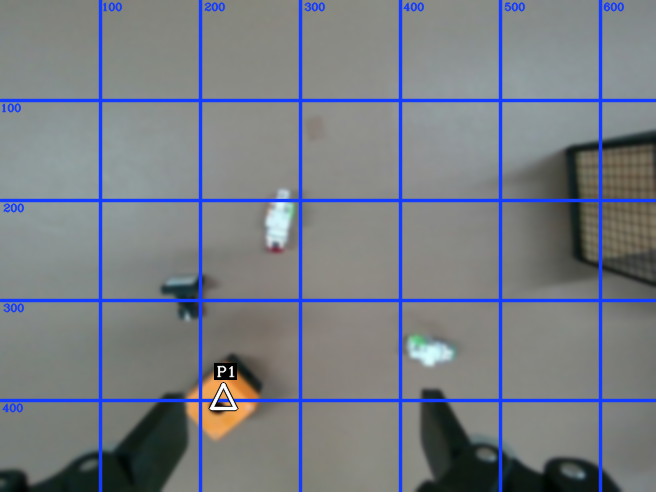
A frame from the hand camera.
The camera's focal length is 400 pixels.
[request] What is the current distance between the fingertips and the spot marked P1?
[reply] 408 millimetres.
